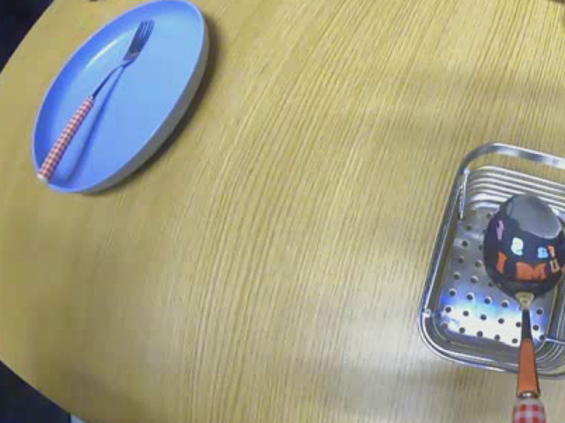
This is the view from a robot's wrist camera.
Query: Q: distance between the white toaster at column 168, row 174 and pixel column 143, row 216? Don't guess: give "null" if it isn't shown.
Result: null
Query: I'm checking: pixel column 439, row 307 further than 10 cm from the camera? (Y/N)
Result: Y
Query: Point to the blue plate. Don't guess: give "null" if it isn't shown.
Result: column 163, row 62
